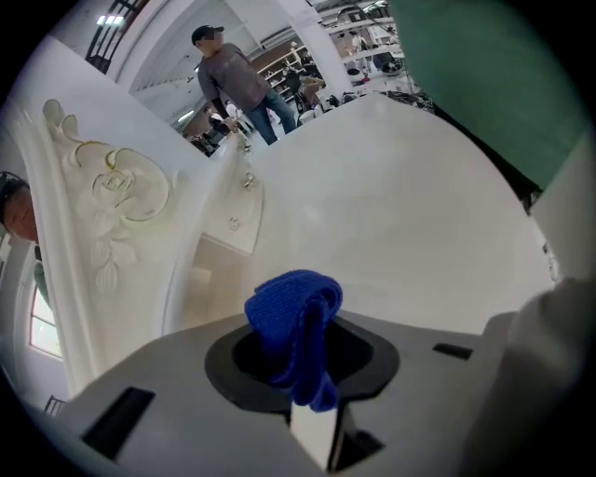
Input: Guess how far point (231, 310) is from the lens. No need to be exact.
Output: around 16 centimetres
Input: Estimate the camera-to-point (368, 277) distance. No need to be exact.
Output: around 11 centimetres
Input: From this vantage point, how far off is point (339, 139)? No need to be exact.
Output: around 20 centimetres
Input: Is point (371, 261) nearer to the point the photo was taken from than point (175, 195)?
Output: yes
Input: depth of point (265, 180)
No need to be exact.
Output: around 26 centimetres
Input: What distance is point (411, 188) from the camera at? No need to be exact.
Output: around 11 centimetres
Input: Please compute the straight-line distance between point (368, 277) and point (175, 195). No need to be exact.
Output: around 32 centimetres
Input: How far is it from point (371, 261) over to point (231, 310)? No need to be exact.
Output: around 18 centimetres
